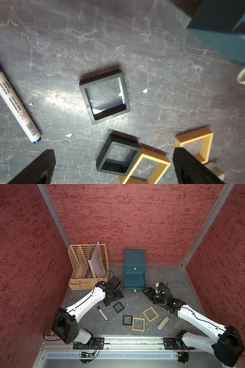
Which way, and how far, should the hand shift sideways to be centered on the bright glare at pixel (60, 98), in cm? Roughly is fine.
Left by 9 centimetres.
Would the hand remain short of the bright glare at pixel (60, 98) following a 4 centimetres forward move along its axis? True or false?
True.
